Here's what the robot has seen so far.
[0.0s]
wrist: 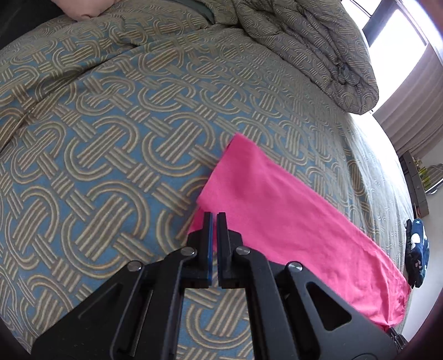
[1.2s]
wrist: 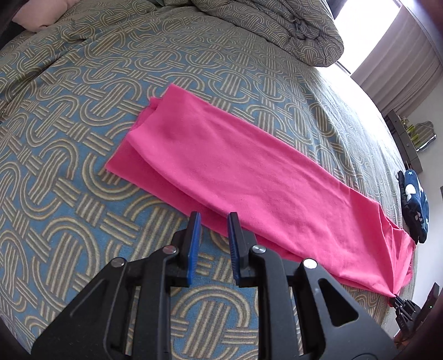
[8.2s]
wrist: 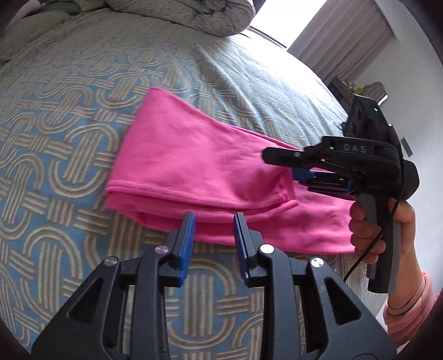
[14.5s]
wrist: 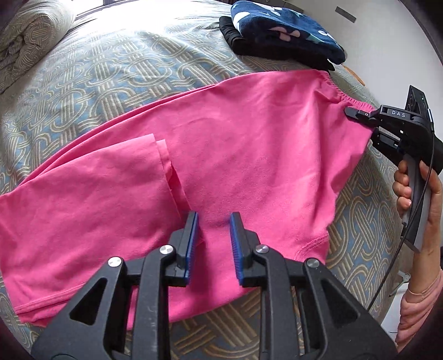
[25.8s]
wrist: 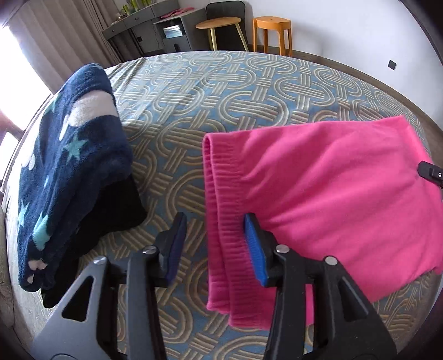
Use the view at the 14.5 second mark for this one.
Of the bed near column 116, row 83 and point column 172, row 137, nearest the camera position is point column 172, row 137.
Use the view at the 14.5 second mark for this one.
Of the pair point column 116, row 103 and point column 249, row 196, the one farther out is point column 116, row 103.
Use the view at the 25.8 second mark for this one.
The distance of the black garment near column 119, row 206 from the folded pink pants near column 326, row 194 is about eighteen centimetres.
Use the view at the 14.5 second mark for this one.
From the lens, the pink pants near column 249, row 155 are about fifteen centimetres away.
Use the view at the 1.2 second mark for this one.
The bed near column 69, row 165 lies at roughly twelve centimetres from the camera.
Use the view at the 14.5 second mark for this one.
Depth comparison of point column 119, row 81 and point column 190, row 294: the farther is point column 119, row 81.
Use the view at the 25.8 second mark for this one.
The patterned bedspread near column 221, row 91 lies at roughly twenty-three centimetres from the camera.
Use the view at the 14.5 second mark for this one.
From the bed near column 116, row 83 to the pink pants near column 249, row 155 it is twenty centimetres.
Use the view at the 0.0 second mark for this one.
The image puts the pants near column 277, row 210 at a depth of sixteen centimetres.
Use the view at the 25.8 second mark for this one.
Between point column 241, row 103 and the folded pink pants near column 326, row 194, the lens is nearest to the folded pink pants near column 326, row 194.
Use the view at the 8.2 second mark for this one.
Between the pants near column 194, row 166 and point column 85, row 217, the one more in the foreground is point column 85, row 217.
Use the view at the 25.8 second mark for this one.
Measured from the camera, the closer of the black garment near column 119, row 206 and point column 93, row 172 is point column 93, row 172.
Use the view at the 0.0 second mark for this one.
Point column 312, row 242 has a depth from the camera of sixteen centimetres.
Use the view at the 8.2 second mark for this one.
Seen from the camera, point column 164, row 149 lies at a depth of fifteen centimetres.
